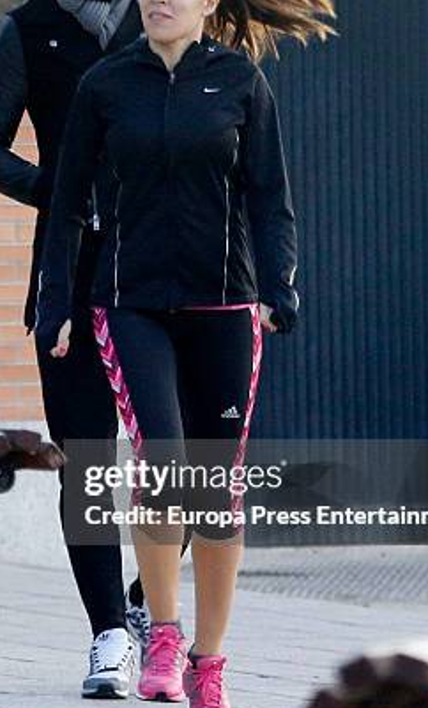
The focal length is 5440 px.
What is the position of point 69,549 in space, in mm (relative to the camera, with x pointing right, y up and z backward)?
(-383, -519, -14464)

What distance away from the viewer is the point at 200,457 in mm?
13062

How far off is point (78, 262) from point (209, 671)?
1.67 metres

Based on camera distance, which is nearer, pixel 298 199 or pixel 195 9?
pixel 195 9

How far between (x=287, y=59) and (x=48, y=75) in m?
7.05

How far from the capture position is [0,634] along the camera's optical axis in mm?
16778

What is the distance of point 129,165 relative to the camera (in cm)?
1320

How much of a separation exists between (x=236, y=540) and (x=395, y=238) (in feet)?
28.2

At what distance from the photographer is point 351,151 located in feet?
70.9

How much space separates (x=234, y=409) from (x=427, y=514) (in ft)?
28.7

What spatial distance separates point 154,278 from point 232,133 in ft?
1.32

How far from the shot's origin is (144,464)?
13179 mm

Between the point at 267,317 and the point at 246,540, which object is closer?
the point at 267,317

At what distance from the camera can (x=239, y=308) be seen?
13.3 meters

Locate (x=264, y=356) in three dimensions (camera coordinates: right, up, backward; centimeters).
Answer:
(20, -1, -2159)

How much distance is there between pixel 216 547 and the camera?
1323 centimetres

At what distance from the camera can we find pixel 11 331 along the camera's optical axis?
20914 mm

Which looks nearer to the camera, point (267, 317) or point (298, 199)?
point (267, 317)

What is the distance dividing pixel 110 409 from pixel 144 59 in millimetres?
1484

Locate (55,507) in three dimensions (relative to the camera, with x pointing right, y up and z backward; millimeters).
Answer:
(-609, -589, -20951)

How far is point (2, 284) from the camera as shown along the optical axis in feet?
68.6
